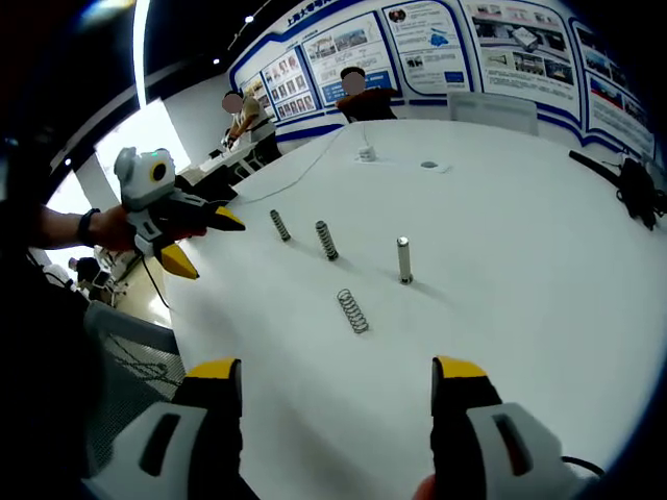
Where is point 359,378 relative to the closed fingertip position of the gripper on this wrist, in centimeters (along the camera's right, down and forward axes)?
(1.5, 4.5, 4.8)

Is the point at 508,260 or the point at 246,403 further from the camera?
the point at 508,260

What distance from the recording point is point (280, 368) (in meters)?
0.199

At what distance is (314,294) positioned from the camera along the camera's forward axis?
26.1 centimetres

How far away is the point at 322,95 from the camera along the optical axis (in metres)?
2.295

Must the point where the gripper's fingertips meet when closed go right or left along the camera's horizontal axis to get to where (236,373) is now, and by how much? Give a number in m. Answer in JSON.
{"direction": "left", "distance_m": 0.050}

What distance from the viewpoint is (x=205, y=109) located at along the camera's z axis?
3081 millimetres

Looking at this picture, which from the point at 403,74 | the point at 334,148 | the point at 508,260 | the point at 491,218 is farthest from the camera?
the point at 403,74

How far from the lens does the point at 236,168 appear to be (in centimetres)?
200.4

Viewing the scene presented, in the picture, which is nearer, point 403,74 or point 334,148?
point 334,148

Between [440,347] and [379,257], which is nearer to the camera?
[440,347]

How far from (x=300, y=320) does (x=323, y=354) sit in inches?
2.08

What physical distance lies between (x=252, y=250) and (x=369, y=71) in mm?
2408

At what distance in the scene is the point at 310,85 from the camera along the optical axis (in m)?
2.272

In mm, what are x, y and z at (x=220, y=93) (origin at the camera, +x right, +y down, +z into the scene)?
(-2454, -3462, 3127)

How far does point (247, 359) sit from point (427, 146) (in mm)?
650

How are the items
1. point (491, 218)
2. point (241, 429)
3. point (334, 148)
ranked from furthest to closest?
point (334, 148)
point (491, 218)
point (241, 429)

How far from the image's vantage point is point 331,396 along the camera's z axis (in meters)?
0.166

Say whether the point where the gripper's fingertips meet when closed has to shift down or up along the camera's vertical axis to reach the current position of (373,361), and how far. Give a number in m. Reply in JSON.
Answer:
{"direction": "down", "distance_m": 0.032}

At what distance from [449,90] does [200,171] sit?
2115mm

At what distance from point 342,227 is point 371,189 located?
5.04 inches

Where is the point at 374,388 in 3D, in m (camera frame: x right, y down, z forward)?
(0.032, 0.112, 0.163)

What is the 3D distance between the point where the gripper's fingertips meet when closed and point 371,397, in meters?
0.069

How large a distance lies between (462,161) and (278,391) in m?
0.550

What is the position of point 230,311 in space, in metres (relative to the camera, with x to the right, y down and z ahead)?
(-0.151, 0.076, 0.278)

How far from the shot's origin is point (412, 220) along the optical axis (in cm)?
31.1

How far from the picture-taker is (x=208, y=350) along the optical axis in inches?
9.30
